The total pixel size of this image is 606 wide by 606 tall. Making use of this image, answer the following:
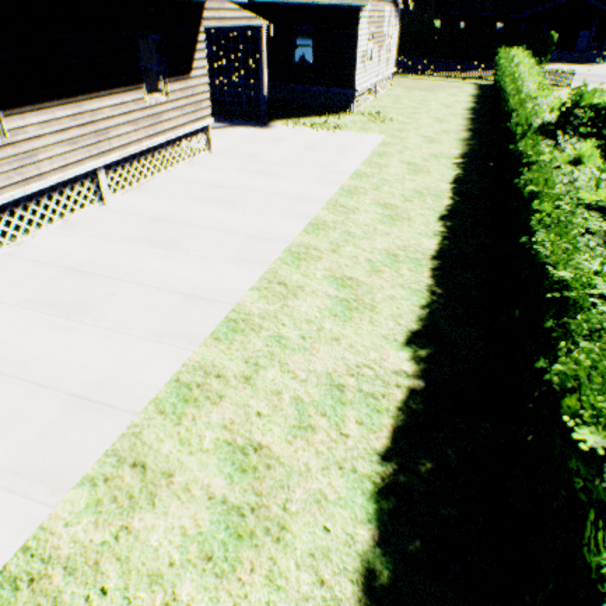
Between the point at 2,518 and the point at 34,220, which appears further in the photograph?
the point at 34,220

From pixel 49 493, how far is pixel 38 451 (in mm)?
624

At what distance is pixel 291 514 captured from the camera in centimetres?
462

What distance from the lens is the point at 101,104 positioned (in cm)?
1025

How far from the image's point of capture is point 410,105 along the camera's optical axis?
2321 centimetres

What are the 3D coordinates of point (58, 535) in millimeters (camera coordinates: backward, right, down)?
(-4500, -2282, 2160)

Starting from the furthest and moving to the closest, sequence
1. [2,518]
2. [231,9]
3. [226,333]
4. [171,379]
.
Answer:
[231,9], [226,333], [171,379], [2,518]

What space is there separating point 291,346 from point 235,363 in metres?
0.86

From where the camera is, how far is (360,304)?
25.1 ft

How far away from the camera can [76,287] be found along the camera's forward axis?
8.04 metres

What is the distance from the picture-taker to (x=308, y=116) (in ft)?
66.2

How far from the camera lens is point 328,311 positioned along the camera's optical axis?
295 inches

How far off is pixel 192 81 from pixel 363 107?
11931 millimetres

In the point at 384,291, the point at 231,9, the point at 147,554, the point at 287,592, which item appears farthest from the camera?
the point at 231,9

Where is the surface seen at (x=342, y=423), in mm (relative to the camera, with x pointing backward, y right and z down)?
(-5551, 494, 1451)

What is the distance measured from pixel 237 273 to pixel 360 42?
1631 centimetres

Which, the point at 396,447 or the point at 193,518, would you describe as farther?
the point at 396,447

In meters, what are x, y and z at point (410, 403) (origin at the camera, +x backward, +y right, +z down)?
(-5.80, 1.41, 1.28)

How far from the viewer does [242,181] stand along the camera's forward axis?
1272 centimetres

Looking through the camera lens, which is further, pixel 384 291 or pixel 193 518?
pixel 384 291

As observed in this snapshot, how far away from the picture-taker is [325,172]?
44.3ft

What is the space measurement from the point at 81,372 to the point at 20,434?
41.1 inches

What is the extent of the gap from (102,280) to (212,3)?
392 inches
